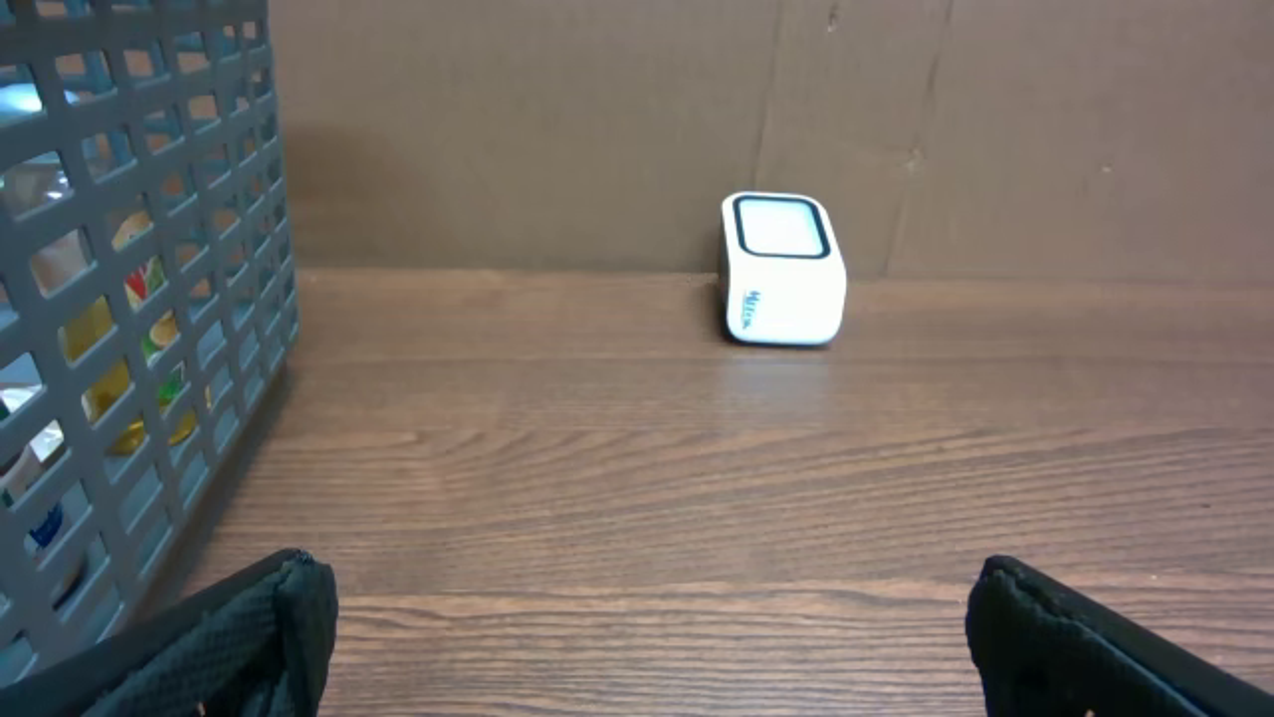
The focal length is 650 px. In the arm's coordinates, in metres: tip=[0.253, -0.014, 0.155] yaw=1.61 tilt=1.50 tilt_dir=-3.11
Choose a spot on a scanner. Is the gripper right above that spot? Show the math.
Scanner: pixel (783, 267)
Spot straight below the gripper: below the picture
Offset right in the picture ≈ 0.115 m
Offset up in the picture ≈ 0.392 m
Picture right, in the arm's axes = (cos(yaw), sin(yaw)) = (cos(1.61), sin(1.61)) = (-0.039, 0.999)
Picture up, in the arm's axes = (-sin(yaw), cos(yaw)) = (-0.999, -0.039)
Move = offset right × picture right + offset up × picture up = 0.115 × (-0.039, 0.999) + 0.392 × (-0.999, -0.039) = (-0.396, 0.100) m
New position = tip + move = (0.253, -0.014) + (-0.396, 0.100) = (-0.143, 0.086) m
Length of the move = √((-0.396)² + 0.100²) = 0.408 m
Lined up (within 0.02 m)? 0.408 ≥ 0.02, so no
